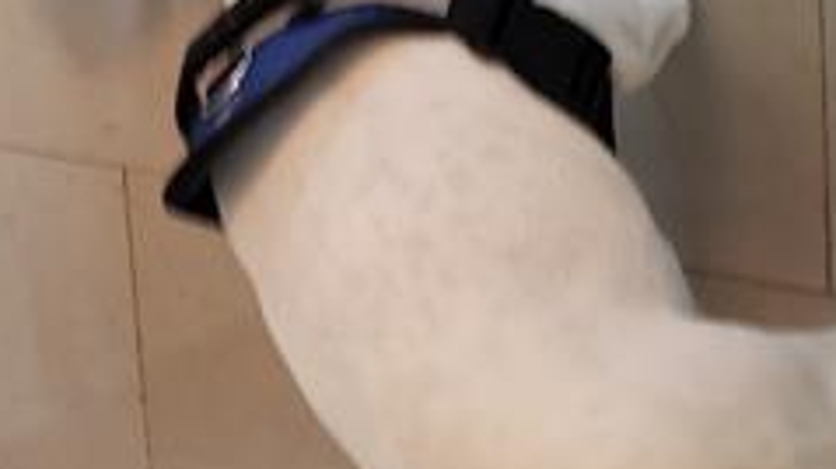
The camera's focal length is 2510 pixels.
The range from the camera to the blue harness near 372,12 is 139.1 cm.
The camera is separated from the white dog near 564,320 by 125.0 cm.
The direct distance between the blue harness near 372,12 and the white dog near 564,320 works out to 23.0 cm.
